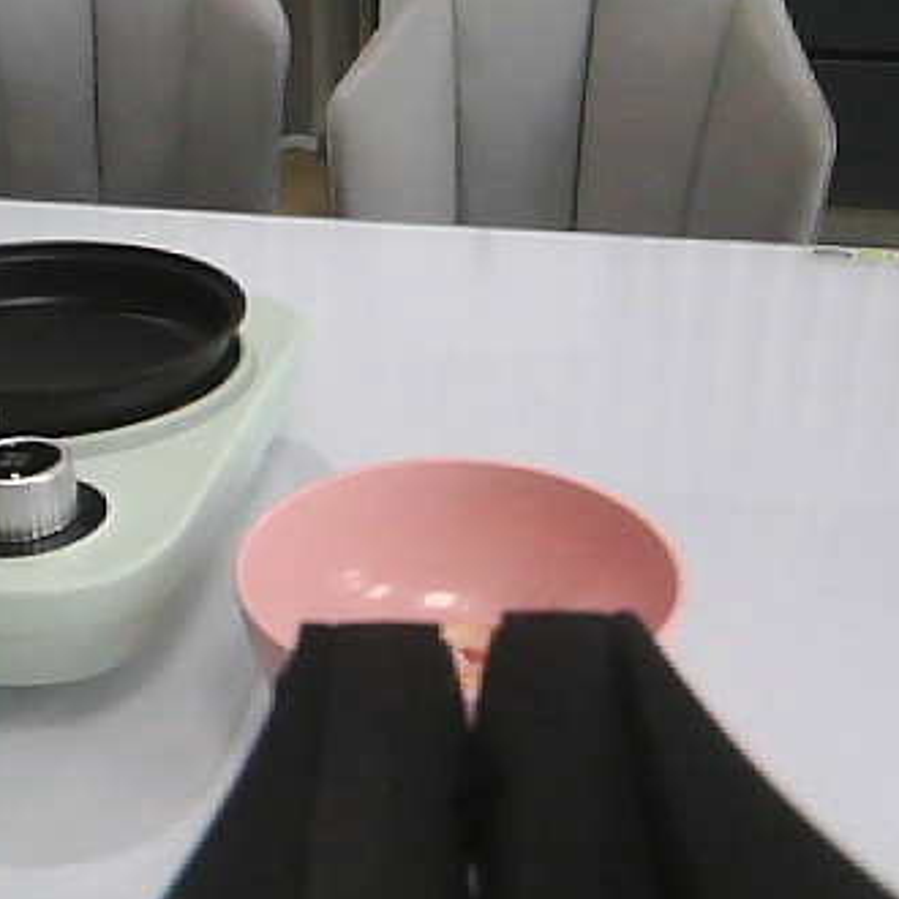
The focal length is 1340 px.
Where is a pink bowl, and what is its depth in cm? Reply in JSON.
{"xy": [464, 543], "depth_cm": 44.2}
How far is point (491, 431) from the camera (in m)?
0.62
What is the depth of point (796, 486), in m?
0.58
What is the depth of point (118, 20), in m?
1.76
